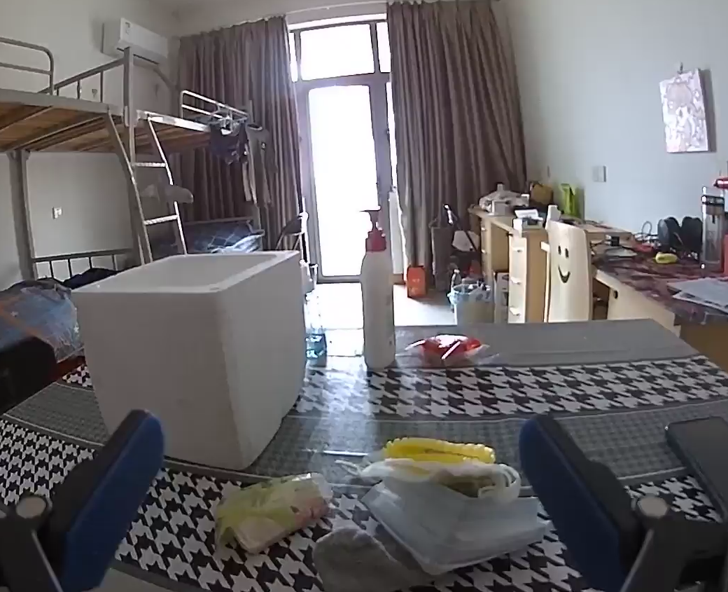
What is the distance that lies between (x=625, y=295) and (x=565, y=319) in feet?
1.308

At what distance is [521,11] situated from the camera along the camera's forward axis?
9.426ft

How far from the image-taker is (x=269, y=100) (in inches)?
146.45

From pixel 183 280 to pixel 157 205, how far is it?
6.550 ft

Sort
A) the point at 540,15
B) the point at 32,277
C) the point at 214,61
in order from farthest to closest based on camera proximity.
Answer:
1. the point at 214,61
2. the point at 540,15
3. the point at 32,277

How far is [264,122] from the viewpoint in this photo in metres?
3.774

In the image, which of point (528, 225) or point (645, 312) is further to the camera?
point (528, 225)

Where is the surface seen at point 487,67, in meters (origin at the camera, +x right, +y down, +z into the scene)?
(1.168, -2.098, 3.456)

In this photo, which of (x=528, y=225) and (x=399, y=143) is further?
(x=399, y=143)

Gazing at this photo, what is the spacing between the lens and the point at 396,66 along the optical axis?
3.549 m

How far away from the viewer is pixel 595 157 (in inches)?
82.44

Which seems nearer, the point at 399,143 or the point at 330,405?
the point at 330,405

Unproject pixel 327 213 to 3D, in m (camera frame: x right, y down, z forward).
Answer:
(-0.346, -0.799, 4.101)

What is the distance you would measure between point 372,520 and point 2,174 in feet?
9.386

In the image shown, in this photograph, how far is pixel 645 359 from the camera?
1.592 ft

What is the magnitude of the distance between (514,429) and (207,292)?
299mm

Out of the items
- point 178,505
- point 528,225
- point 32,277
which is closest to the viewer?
point 178,505

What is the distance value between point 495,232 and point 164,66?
347.7 centimetres

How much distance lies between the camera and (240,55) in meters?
3.636

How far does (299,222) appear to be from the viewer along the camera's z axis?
3.163 meters

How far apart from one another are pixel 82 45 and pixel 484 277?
11.821ft

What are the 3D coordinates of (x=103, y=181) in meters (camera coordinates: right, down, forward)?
(-2.077, -0.916, 2.893)

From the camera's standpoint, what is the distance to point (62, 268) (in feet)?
7.552
